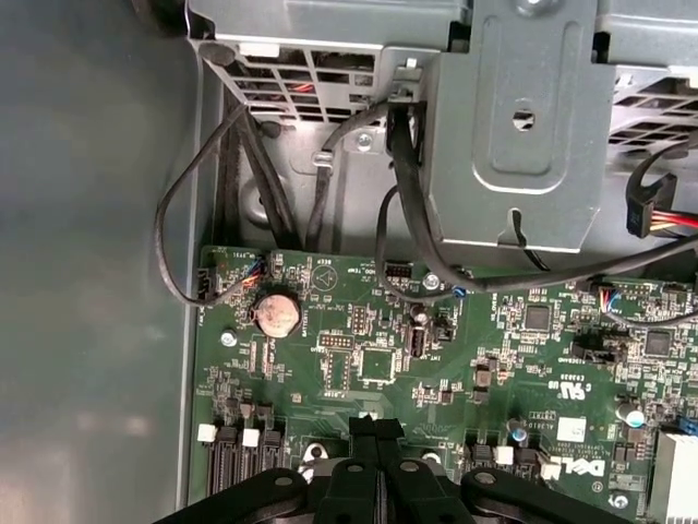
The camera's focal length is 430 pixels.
> What's the distance between the point at column 524, row 445 and the point at column 654, row 500, in millimeters?
70 millimeters
> From the camera, how far is the point at column 654, row 500, in millimeters?
204 millimeters
> The point at column 524, row 445 — depth, in millimeters?
201 millimeters
> distance camera the point at column 528, row 49
(in millimeters)
117 millimeters
> is the point at column 316, row 500 closer than 50 millimeters to the camera
Write 1 for yes and 0 for no.
0
> Does the camera see the point at column 87, row 38 at a greater distance than the point at column 109, row 340? Write 1 for yes and 0 for no.
0
> What's the z-distance of the point at column 322, row 376 from the camera, in millimeters?
209 millimeters
